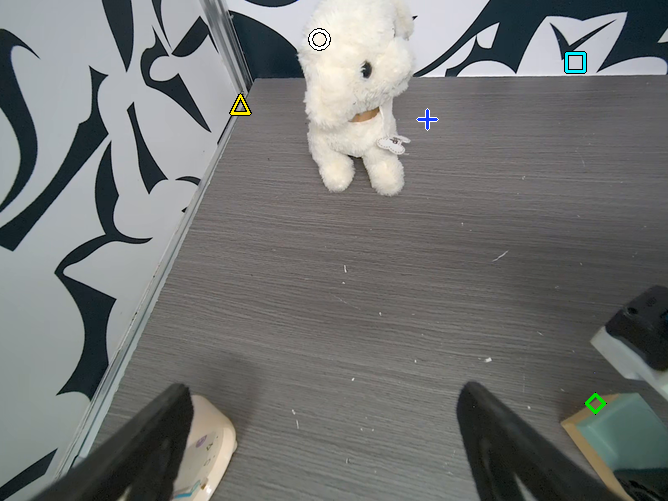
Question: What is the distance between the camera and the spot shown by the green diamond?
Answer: about 26.4 centimeters

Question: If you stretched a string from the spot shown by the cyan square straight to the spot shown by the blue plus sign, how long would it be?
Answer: about 27.9 centimeters

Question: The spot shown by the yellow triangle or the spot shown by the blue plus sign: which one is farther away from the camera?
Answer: the spot shown by the yellow triangle

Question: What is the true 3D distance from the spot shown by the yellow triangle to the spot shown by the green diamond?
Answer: about 71.1 centimeters

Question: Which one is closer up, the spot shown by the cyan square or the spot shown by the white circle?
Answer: the spot shown by the white circle

